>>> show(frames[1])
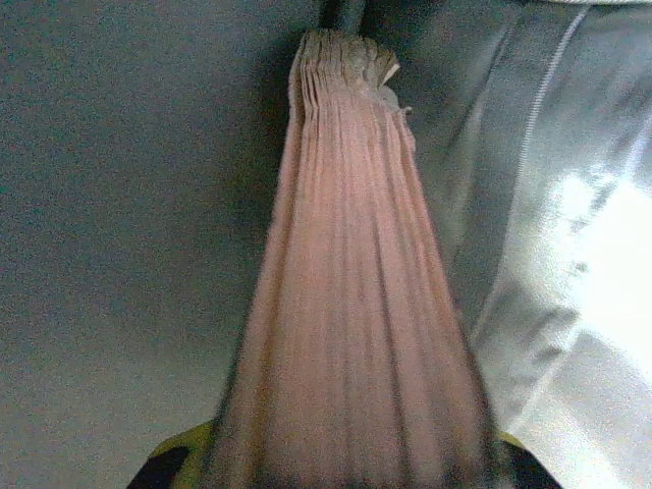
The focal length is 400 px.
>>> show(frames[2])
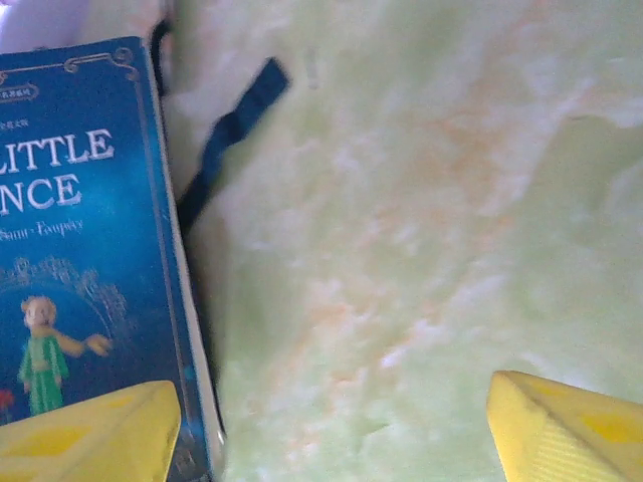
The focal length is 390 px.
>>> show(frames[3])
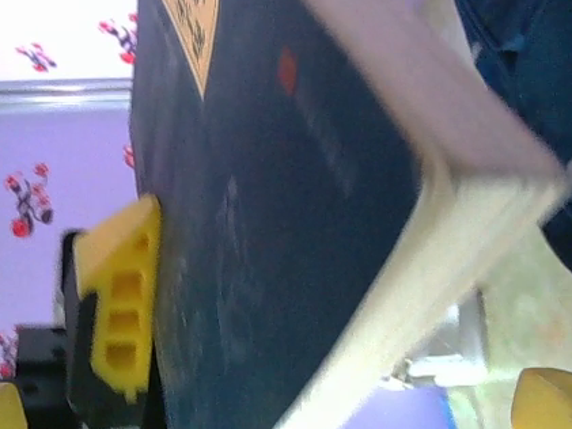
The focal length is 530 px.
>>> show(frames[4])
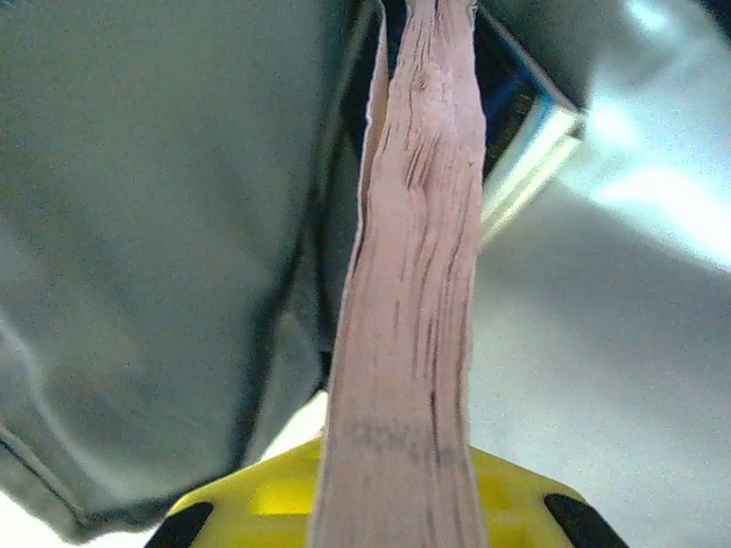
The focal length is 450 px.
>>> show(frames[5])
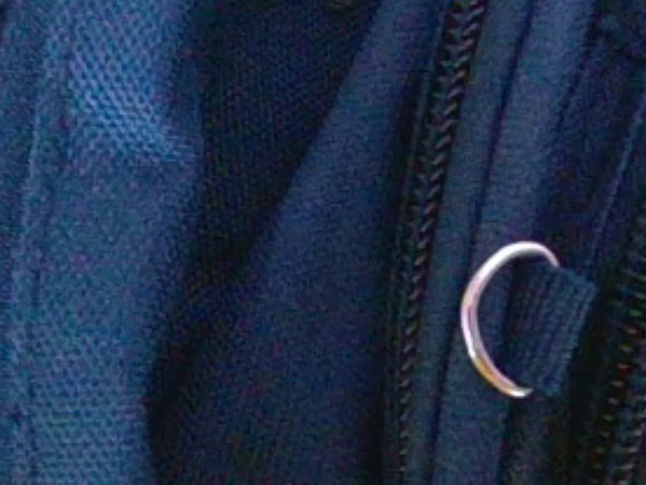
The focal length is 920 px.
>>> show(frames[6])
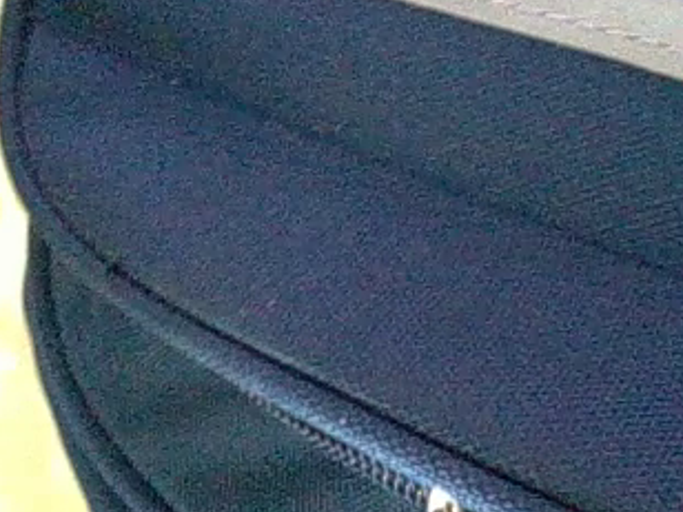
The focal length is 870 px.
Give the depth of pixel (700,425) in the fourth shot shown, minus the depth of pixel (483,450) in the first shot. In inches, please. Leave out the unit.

4.3

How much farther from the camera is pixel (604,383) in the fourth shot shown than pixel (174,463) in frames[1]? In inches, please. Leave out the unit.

5.5

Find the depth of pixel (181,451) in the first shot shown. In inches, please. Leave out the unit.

2.5

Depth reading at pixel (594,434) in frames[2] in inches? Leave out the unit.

2.6

